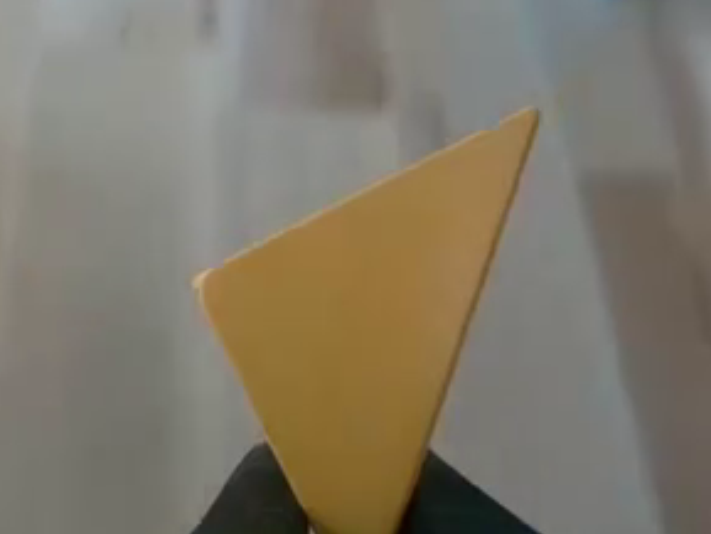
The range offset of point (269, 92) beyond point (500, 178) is 124 millimetres.
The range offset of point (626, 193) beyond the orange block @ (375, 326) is 123 millimetres.
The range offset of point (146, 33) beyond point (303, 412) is 130 millimetres.
